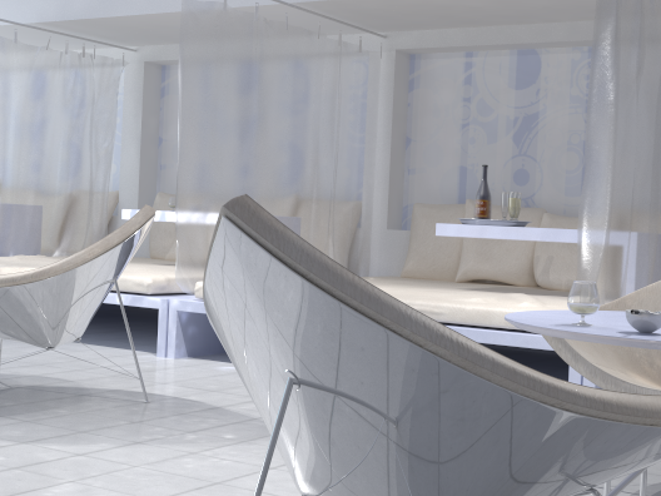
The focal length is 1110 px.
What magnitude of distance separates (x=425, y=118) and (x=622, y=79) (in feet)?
9.03

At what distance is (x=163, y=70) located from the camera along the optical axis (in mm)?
8633

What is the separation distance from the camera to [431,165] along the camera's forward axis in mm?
7348

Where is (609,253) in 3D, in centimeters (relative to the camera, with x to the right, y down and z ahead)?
(119, 2, 470)

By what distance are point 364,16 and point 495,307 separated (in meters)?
2.73

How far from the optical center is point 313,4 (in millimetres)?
6513

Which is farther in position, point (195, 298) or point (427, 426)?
point (195, 298)

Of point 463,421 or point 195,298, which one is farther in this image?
point 195,298

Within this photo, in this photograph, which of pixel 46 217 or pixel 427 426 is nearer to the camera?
pixel 427 426

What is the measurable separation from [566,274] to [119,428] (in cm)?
334

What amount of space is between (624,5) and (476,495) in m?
3.43

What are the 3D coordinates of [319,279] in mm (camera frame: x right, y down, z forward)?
(-15, 47, 1633)

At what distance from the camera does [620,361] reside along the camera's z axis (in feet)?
11.0

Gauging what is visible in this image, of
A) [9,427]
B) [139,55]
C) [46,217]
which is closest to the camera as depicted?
[9,427]

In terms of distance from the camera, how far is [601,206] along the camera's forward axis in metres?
4.54

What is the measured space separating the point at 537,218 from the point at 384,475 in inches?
200

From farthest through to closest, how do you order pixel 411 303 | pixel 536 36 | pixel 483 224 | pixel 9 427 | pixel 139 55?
pixel 139 55
pixel 536 36
pixel 483 224
pixel 411 303
pixel 9 427

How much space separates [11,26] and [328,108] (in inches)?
102

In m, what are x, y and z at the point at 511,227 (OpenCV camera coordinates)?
(0.90, -0.10, 5.50)

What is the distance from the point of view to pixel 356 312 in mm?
1615

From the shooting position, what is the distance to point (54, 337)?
4103mm

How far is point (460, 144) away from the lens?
7.24m

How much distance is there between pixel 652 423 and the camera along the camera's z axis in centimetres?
168
